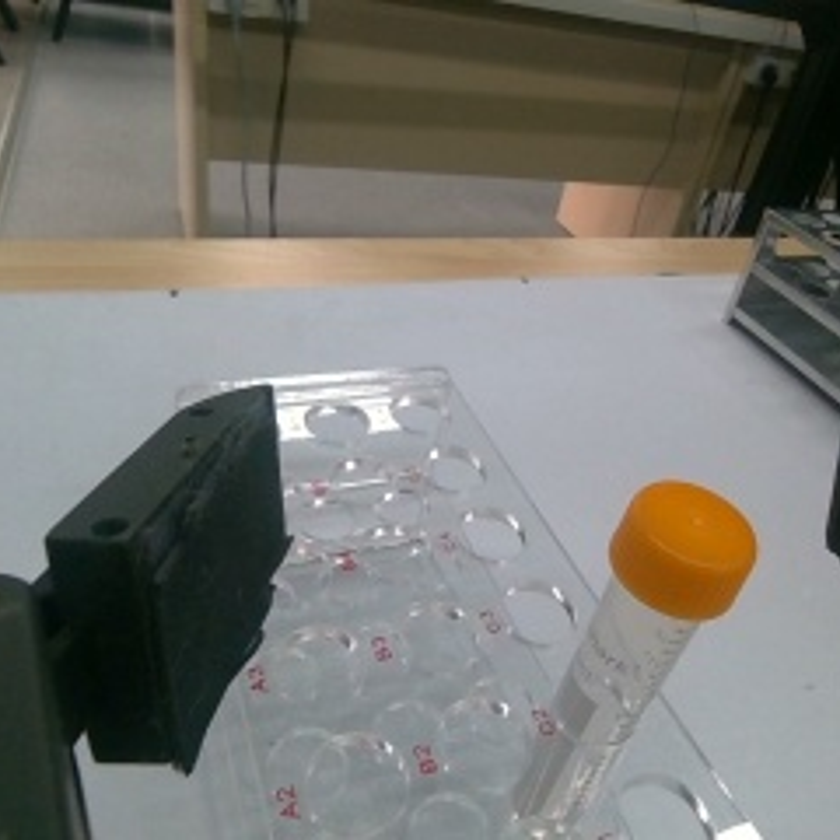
How far off is the orange cap at (684,547) from whoever took this picture in centimetres? Leave out the unit.
11.4

Tell me how wide the orange cap at (684,547) is. (in centimetres) Leave out the unit.
2.0

